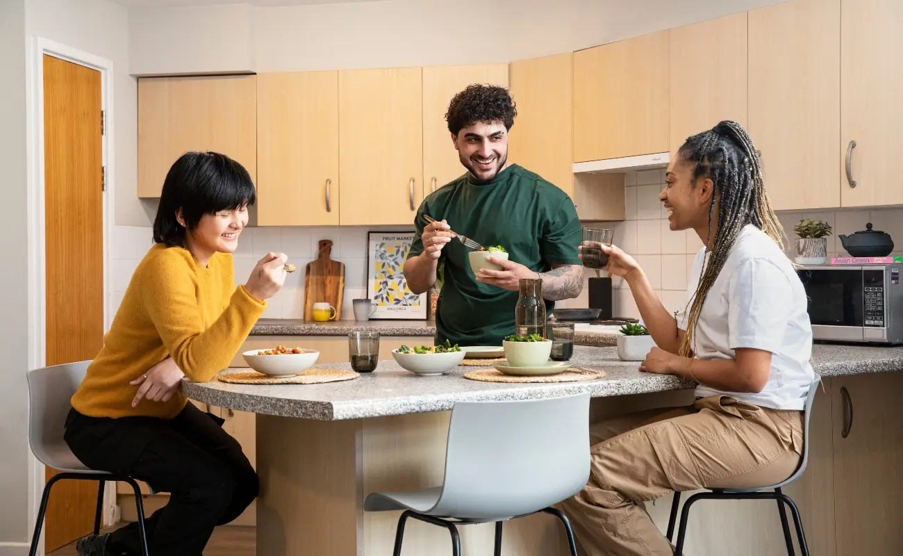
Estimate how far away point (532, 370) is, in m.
1.985
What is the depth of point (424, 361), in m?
2.004
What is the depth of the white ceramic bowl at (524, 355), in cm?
197.1
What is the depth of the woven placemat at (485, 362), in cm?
227.7
